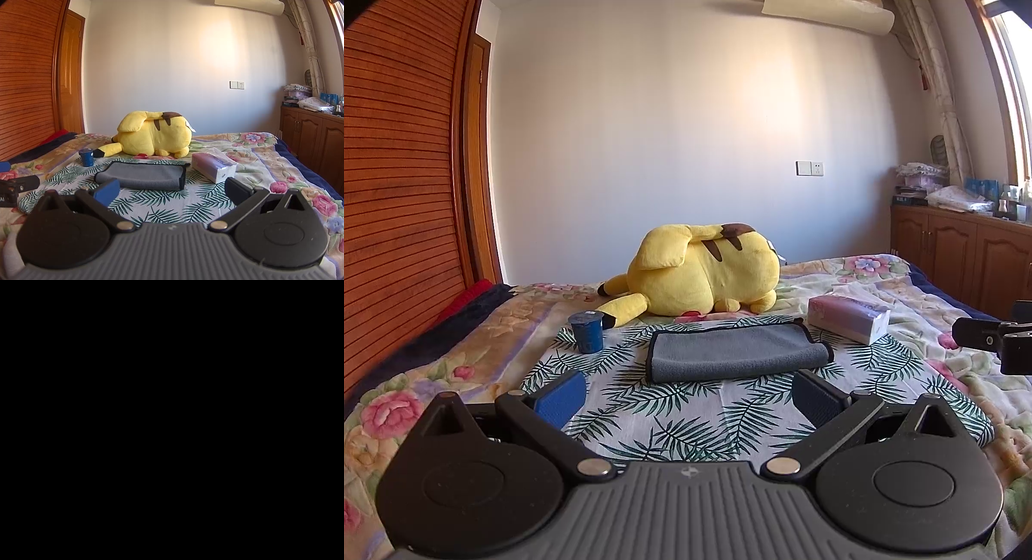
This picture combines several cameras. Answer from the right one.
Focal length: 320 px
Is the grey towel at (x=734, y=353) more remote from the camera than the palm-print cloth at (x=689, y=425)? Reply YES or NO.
YES.
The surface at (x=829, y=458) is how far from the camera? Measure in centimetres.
6.3 centimetres.
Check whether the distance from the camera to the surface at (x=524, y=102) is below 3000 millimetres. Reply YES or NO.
YES.
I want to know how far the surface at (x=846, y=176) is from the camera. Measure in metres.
1.697 metres.
